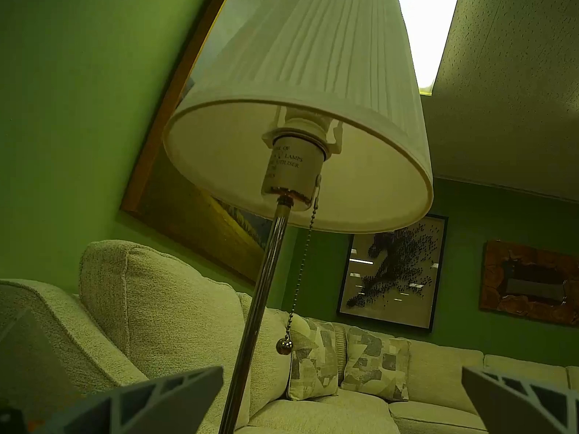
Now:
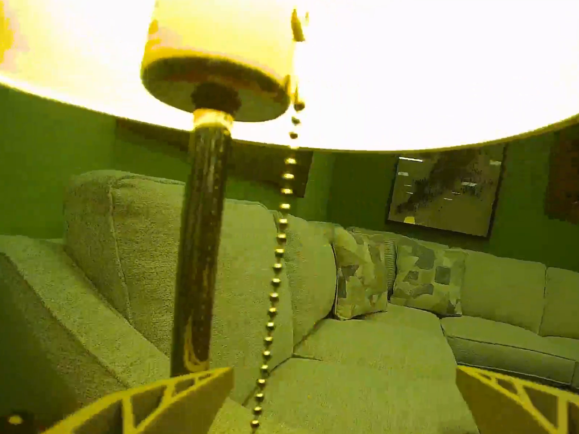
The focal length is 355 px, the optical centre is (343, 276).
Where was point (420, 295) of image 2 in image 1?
[369, 381]
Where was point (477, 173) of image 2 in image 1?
[418, 272]
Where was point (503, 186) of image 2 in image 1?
[441, 284]
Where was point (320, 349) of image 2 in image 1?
[273, 421]
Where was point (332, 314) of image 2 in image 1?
[285, 395]
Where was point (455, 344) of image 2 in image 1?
[401, 423]
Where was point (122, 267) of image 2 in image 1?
[127, 314]
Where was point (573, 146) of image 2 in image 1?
[500, 249]
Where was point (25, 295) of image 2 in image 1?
[50, 324]
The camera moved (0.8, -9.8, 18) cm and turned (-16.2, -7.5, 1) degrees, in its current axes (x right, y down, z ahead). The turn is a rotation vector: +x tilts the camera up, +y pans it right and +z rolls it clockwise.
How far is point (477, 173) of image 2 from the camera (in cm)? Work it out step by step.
Same point in image 1: (418, 272)
Lens distortion: small
With the camera's turn undone = (418, 272) rotated by (16.2, 7.5, -1) degrees = (472, 164)
Disparity in y = 164 − 173 = -9 px, too small to triangulate
Depth by eye ≈ 253.3 cm
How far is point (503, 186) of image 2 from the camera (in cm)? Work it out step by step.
Same point in image 1: (441, 284)
Lens distortion: small
With the camera's turn undone = (441, 284) rotated by (16.2, 7.5, -1) degrees = (497, 177)
Disparity in y = 177 − 186 = -9 px, too small to triangulate
Depth by eye ≈ 251.8 cm
